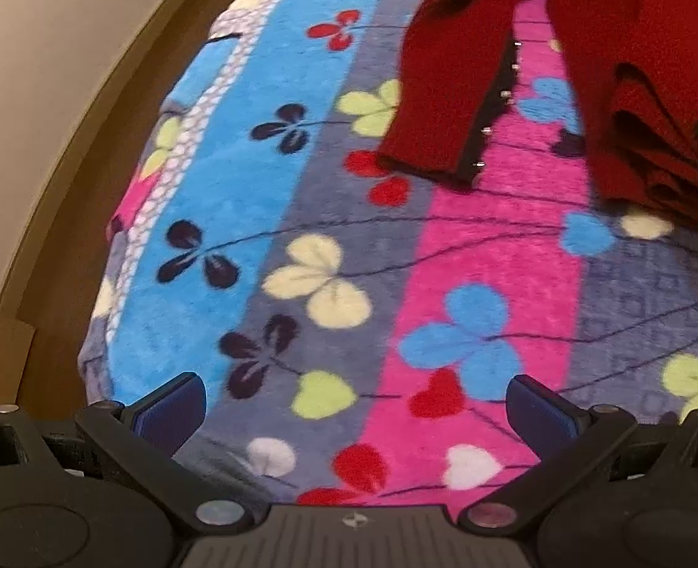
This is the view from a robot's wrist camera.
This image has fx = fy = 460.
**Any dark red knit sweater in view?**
yep

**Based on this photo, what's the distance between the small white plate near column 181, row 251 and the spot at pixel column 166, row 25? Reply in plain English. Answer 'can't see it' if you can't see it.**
can't see it

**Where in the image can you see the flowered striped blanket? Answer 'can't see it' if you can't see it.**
column 309, row 223

